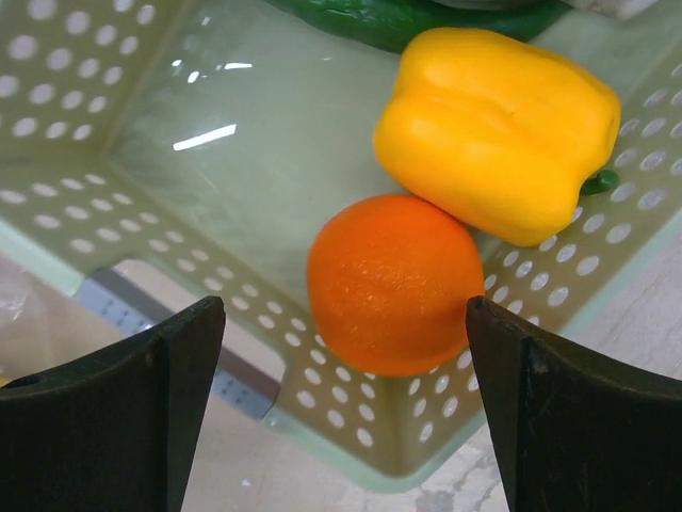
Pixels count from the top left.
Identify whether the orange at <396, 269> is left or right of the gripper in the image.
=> It's right for the orange at <396, 269>.
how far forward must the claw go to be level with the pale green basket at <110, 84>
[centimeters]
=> Roughly 9.2 centimeters.
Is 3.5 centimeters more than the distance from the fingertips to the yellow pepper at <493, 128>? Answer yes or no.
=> no
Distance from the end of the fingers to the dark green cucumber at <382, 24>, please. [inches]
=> About 4.5 inches.
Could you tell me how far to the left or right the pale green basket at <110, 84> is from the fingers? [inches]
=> From here, 4.1 inches left.
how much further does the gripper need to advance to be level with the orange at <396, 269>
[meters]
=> 0.012 meters along the approach axis.
